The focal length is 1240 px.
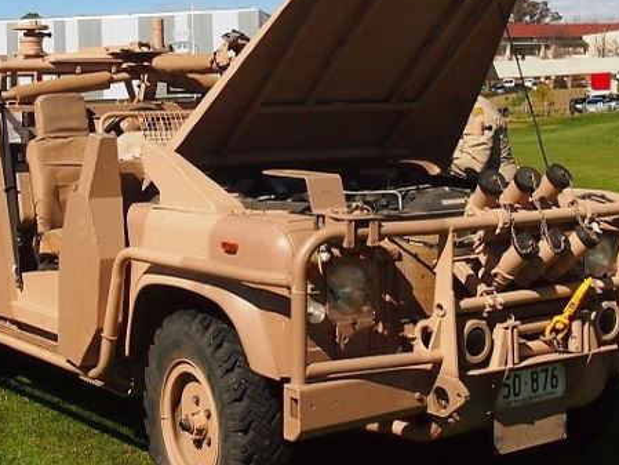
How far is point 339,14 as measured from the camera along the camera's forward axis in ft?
18.6

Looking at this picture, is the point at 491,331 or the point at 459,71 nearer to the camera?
the point at 491,331

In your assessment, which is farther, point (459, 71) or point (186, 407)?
point (459, 71)

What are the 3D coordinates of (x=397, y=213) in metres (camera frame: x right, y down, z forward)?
(0.40, -0.09, 5.73)

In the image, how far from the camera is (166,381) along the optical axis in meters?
5.46

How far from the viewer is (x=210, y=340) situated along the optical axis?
516cm

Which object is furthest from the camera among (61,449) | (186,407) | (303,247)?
(61,449)

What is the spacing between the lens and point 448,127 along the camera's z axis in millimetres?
7057

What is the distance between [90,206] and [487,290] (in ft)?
6.16

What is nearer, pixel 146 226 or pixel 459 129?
pixel 146 226

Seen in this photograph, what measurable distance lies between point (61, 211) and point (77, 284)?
0.99 metres

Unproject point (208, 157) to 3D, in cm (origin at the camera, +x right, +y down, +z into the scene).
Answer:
(-50, -37, 614)

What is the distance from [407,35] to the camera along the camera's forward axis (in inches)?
245

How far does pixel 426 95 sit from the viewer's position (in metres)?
6.79

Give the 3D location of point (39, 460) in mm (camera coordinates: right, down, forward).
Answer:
(-1407, 1186, 6442)

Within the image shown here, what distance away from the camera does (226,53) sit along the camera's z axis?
6964 mm

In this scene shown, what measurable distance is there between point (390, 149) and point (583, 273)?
172 centimetres

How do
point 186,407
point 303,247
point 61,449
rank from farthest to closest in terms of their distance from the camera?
point 61,449
point 186,407
point 303,247

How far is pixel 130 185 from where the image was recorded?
6084mm

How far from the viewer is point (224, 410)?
5.04 metres

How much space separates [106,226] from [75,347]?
64 cm

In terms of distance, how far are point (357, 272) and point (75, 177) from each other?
2.40 meters

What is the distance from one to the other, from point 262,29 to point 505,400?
6.30 feet
